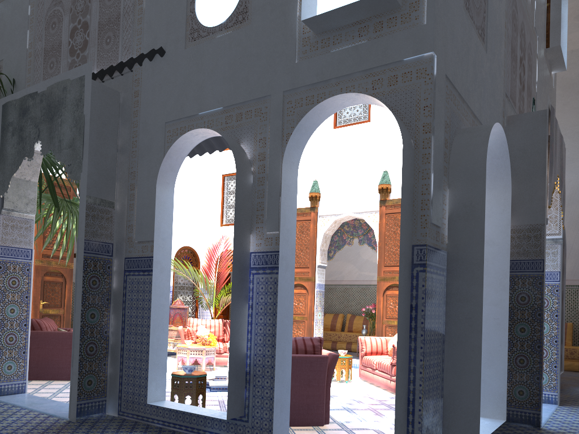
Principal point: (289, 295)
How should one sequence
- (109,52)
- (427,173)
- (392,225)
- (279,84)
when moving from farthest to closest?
1. (392,225)
2. (109,52)
3. (279,84)
4. (427,173)

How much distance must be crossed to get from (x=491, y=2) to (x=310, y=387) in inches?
112

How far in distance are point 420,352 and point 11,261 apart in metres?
3.39

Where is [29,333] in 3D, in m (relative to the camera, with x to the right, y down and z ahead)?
(-2.17, 0.32, 4.14)

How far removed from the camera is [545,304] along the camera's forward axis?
4.53m

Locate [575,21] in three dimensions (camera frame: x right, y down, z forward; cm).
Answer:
(424, -405, 733)

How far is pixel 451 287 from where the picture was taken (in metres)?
2.49

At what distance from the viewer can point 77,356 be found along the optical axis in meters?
3.25

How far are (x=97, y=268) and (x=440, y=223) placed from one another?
2317mm

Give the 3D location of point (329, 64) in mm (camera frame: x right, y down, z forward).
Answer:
(208, -1206, 2584)

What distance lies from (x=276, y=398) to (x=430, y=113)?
1561 mm

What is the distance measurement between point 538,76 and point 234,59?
348 centimetres

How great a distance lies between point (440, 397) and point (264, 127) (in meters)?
1.75

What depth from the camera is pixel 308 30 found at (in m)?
2.67

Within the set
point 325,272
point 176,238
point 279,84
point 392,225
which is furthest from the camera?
point 325,272

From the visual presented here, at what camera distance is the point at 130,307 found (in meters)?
3.41

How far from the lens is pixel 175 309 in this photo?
840 cm

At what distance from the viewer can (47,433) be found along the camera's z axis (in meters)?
2.95

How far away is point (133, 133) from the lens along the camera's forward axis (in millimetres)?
3470

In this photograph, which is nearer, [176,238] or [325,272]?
[176,238]

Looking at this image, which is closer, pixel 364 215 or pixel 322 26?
pixel 322 26

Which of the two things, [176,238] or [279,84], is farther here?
[176,238]

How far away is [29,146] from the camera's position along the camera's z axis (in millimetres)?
3693
